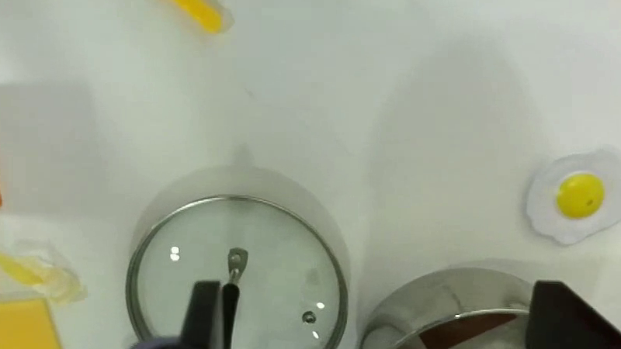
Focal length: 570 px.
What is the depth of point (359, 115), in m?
0.390
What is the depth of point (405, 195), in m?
0.405
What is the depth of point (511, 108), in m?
0.382
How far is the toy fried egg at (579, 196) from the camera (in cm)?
41.5
